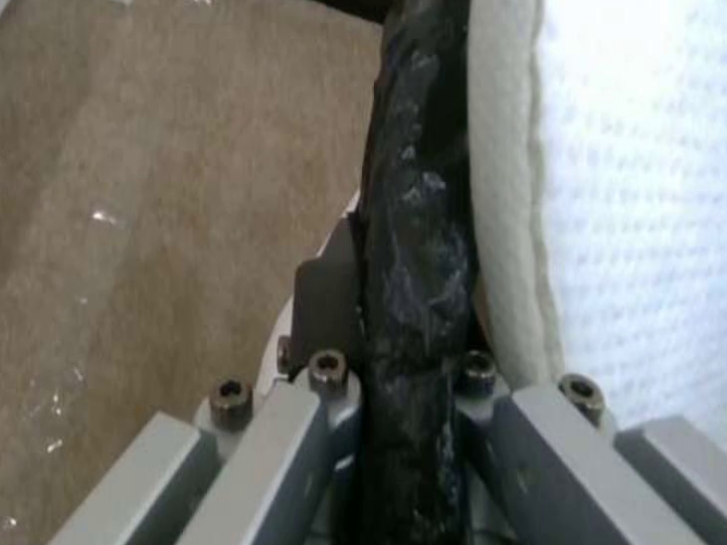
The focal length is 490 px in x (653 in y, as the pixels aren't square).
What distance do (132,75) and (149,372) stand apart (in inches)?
12.87

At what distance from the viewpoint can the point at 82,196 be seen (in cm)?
55.3

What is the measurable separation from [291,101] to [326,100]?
5.3cm

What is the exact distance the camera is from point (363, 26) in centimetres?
80.2

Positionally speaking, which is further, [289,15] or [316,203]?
[289,15]

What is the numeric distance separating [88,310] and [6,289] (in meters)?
0.086

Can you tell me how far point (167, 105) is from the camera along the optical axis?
2.081 ft

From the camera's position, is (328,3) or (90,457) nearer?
(90,457)

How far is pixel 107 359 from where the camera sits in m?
0.496

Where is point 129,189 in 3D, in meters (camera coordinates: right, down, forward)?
(-0.289, -0.077, 0.573)

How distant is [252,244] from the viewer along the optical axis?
596 millimetres

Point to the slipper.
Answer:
(645, 143)

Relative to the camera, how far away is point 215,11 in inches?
28.48

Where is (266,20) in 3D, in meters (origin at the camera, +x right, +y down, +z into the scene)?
(-0.155, -0.299, 0.746)

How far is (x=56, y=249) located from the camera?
520 mm

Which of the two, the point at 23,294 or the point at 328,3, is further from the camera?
the point at 328,3

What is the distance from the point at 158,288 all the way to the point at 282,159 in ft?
0.705

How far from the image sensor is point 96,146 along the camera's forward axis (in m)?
0.582
